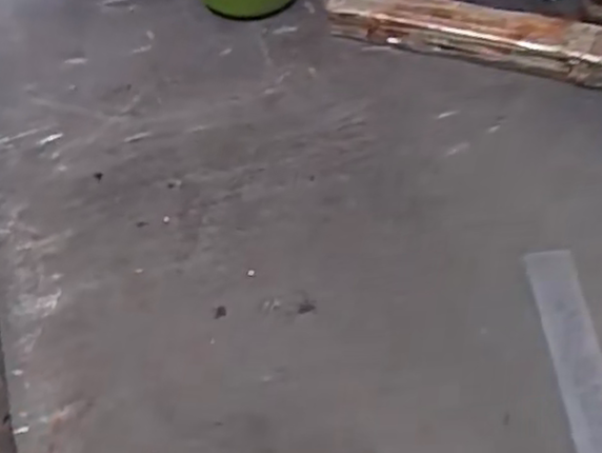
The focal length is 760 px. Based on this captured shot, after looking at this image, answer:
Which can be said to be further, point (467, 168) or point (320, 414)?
point (467, 168)

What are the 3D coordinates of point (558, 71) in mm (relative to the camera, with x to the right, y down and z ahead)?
(203, -122, 598)

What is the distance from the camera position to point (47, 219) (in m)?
0.546

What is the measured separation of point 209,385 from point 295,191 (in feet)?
0.539

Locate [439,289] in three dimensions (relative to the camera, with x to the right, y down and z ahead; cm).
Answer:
(9.0, 4.1, 49.6)

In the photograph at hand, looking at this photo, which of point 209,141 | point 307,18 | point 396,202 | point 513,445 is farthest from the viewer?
point 307,18

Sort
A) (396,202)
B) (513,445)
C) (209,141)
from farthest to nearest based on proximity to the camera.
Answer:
(209,141) → (396,202) → (513,445)

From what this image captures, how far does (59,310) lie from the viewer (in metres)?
0.497

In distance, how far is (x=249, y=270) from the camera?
1.686 feet

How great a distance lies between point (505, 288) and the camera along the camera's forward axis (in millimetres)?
490

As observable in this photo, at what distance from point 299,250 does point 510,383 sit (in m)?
0.164

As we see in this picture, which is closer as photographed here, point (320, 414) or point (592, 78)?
point (320, 414)

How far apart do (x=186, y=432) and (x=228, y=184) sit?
19.2 cm

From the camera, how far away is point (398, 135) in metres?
0.579

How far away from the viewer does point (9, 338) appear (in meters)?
0.487

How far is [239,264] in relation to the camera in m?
0.517

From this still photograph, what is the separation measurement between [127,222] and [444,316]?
23.1cm

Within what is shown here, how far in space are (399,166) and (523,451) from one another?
223mm

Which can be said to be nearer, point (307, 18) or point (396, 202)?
point (396, 202)

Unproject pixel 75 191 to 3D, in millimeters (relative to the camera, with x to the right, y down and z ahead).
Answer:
(-168, -26, 565)

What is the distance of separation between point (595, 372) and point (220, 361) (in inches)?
8.84

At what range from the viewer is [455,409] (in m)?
0.446

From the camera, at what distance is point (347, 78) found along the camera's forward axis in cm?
62.7
